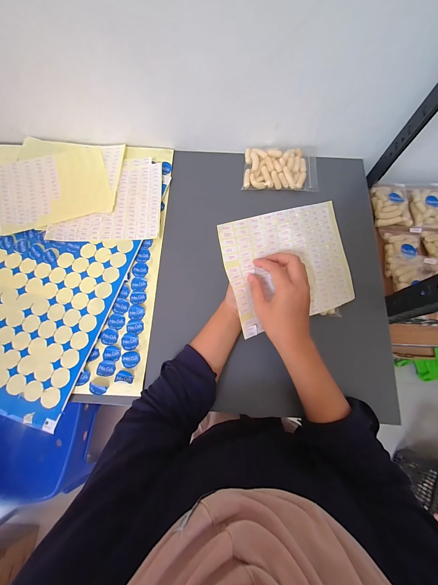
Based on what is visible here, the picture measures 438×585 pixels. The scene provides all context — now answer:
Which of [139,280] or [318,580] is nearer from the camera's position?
[318,580]

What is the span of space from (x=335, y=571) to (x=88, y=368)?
0.366m

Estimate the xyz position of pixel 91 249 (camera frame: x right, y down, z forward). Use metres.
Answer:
(-0.234, -0.078, 0.436)

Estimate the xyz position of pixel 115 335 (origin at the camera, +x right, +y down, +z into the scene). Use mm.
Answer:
(-172, 71, 394)

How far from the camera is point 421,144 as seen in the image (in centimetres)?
49.4

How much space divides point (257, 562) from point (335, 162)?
2.159 ft

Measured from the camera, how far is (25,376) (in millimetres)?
371

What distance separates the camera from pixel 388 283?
1.411 feet

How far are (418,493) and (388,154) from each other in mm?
1188

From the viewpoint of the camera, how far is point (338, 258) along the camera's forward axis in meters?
0.383

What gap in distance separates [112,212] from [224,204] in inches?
8.68

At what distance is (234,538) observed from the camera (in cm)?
17.8

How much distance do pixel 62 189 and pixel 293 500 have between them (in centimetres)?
61.1

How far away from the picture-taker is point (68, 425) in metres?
0.904

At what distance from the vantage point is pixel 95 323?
0.398 m

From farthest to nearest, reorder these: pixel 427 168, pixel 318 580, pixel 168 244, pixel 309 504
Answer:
pixel 427 168
pixel 168 244
pixel 309 504
pixel 318 580

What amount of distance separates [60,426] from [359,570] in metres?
1.058

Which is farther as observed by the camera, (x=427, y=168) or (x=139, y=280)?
(x=427, y=168)

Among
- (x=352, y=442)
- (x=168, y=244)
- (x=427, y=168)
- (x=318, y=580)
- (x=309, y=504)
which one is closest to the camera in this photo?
(x=318, y=580)

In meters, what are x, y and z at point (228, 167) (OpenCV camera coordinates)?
(0.019, -0.263, 0.499)

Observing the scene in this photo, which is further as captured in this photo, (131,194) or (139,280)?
(131,194)

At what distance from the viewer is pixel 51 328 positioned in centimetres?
39.6

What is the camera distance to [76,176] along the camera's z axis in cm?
48.3
